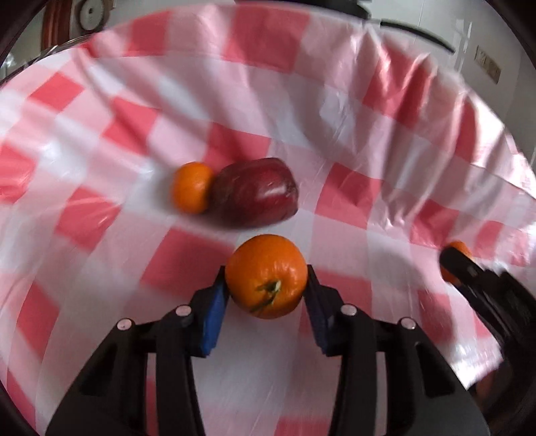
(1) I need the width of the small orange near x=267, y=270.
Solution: 0.041 m
